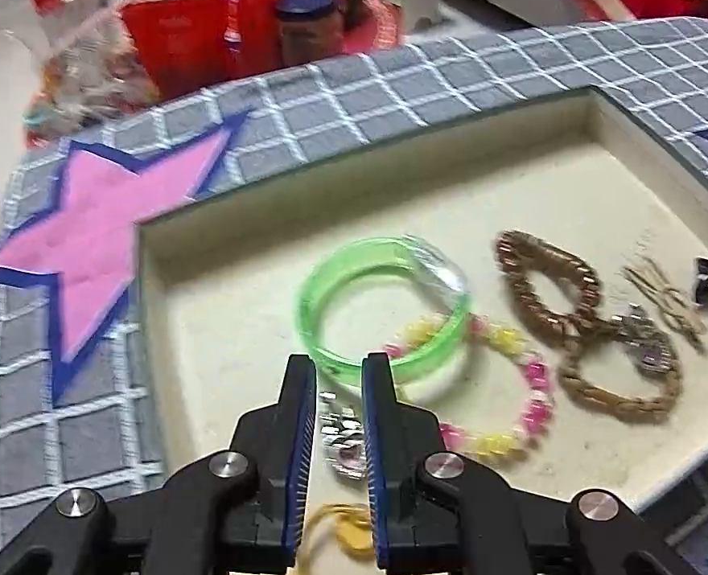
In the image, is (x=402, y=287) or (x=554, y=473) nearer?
(x=554, y=473)

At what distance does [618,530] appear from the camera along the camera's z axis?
0.195ft

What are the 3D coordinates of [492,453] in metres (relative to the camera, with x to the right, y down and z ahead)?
(0.053, 0.064, 0.179)

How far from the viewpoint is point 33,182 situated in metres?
0.318

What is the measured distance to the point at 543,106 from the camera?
27.2 cm

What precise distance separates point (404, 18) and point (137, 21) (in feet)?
3.918

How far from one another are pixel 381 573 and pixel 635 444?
0.113 metres

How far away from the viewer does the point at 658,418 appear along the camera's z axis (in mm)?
180

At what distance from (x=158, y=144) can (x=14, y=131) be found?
1.705 metres

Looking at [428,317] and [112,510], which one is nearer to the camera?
[112,510]

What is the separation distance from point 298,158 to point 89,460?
0.219m

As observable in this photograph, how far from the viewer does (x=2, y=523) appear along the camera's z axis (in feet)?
0.563

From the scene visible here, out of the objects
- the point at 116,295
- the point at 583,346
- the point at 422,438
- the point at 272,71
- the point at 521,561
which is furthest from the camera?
the point at 272,71

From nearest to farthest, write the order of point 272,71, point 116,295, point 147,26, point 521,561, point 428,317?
1. point 521,561
2. point 428,317
3. point 116,295
4. point 147,26
5. point 272,71

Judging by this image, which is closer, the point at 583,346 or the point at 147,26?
the point at 583,346

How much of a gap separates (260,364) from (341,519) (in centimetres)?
8.0

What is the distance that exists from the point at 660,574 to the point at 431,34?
1.749m

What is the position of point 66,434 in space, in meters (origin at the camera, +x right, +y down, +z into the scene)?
(-0.136, 0.073, 0.201)

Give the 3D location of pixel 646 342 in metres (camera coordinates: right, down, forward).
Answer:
(0.131, 0.027, 0.195)

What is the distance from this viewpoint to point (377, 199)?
0.266 m

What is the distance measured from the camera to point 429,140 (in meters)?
0.260

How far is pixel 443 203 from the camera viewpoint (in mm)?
265

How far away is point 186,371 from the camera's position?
21.8 cm
